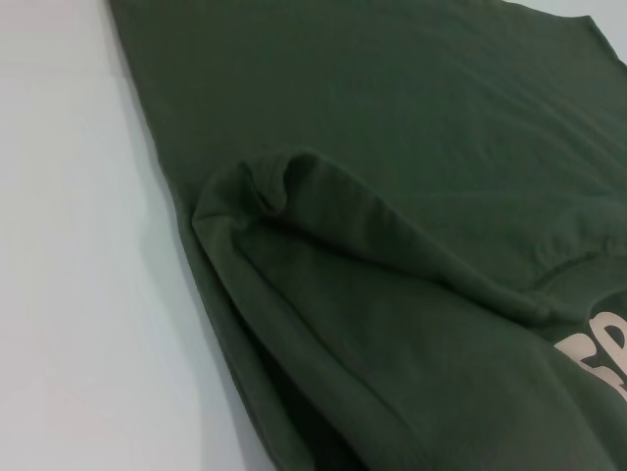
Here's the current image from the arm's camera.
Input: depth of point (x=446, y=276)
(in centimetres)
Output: 28.2 centimetres
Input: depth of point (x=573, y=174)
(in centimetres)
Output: 40.5 centimetres
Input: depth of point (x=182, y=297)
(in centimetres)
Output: 24.2 centimetres
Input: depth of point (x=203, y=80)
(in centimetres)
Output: 32.1 centimetres
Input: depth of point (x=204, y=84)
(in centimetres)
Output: 31.9 centimetres
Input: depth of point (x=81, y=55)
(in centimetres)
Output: 29.6 centimetres
